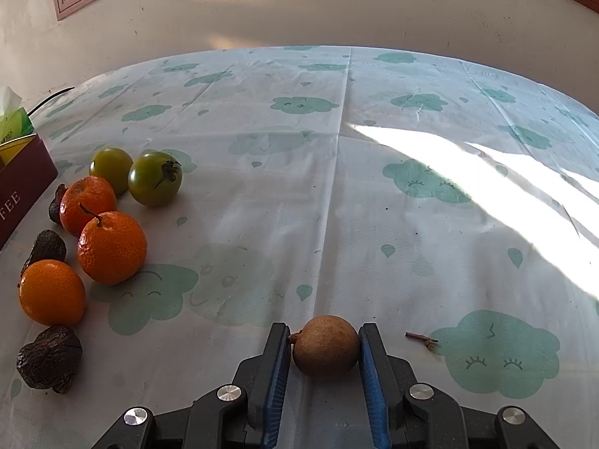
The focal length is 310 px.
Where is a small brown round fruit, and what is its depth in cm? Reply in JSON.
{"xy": [325, 352], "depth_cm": 10.3}
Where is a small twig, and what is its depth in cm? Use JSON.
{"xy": [422, 339], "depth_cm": 12.8}
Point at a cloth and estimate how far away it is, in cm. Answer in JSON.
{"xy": [527, 193], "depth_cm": 19.2}
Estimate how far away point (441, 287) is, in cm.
14.4
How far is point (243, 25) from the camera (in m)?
0.571
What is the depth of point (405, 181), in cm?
19.7
